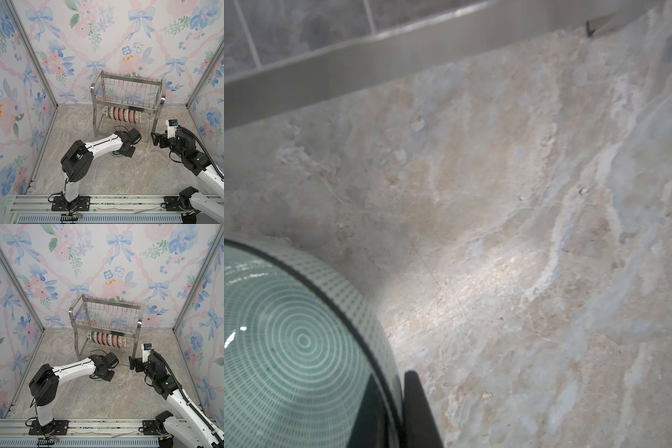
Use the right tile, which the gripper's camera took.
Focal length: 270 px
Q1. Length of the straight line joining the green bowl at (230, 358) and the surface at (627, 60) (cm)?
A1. about 23.7 centimetres

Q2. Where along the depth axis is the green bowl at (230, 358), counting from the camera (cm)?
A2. about 11.0 centimetres

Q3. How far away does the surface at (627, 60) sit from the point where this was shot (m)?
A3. about 0.150 metres

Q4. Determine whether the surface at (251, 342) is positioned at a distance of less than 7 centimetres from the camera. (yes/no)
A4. no

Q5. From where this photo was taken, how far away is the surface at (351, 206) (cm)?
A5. about 12.8 centimetres

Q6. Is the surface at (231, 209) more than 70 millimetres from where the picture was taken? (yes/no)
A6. yes

